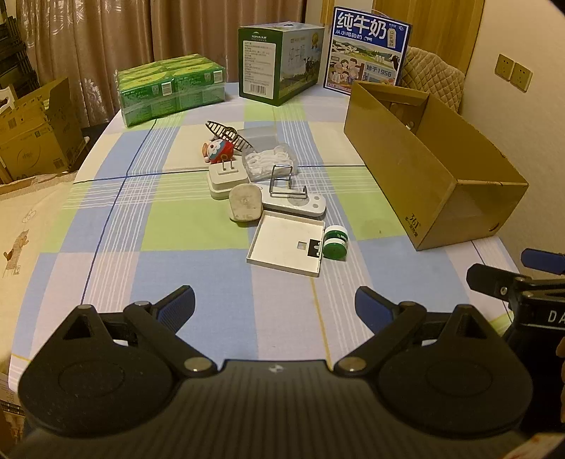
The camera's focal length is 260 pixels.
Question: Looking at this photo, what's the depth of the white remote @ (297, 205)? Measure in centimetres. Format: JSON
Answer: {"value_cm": 36.3}

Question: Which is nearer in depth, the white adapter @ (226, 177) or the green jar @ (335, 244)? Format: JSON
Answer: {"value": "green jar"}

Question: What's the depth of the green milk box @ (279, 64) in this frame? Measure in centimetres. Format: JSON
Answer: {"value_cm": 53.0}

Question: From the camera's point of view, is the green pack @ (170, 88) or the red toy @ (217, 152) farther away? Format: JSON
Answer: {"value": "green pack"}

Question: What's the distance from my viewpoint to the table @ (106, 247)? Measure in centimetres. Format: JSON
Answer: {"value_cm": 31.0}

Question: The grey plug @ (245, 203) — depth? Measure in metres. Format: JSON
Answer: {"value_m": 0.342}

